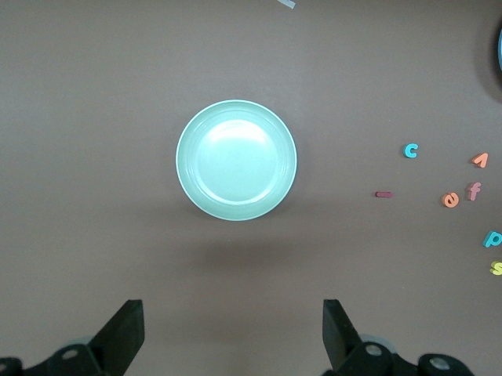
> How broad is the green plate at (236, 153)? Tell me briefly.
For the green plate at (236, 153), the width is 19.7cm.
